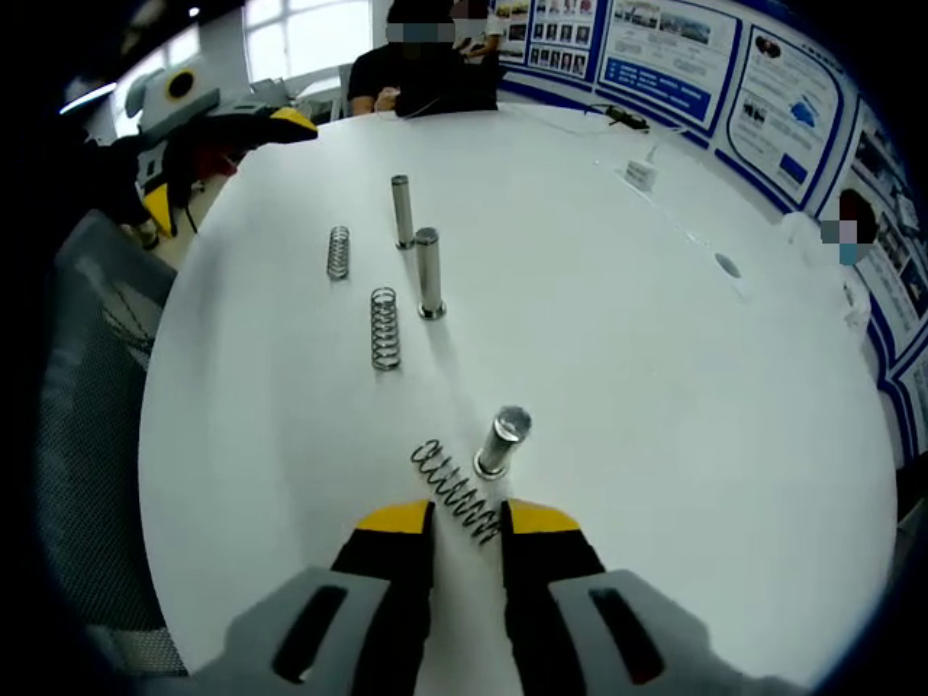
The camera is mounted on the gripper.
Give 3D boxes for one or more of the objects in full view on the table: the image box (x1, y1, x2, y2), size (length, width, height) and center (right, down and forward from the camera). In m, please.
silver metal pin: [473, 406, 532, 480], [0.013, 0.012, 0.058], [0.012, 0.039, 0.110] m
silver metal pin: [415, 228, 447, 320], [0.013, 0.007, 0.058], [-0.018, -0.036, 0.160] m

